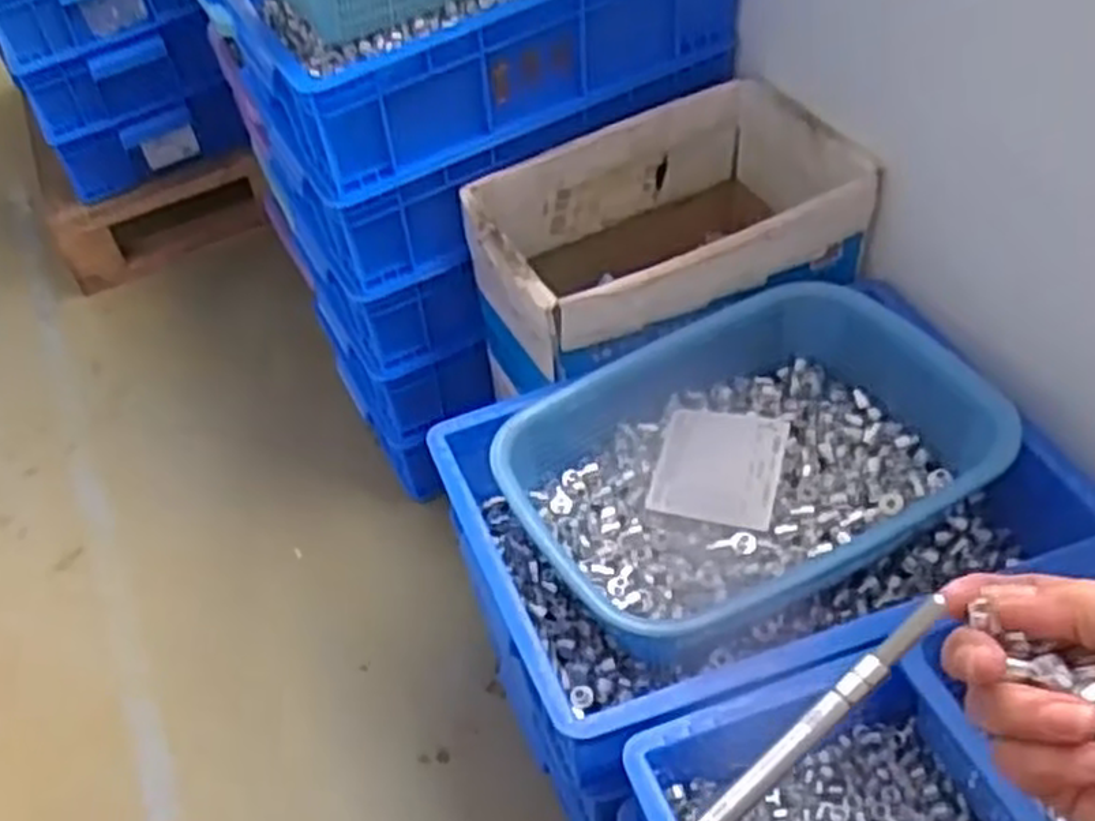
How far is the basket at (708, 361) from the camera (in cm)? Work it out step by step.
Opposite edges: (557, 577), (955, 353)
Actual span ≈ 35.2 cm
Apparent span = √((955 - 557)² + (577 - 353)²) = 457 px
Focal length ≈ 970 px
Distance from the camera = focal length · actual span / apparent span = 970 · 35.2 / 457 = 74.7 cm
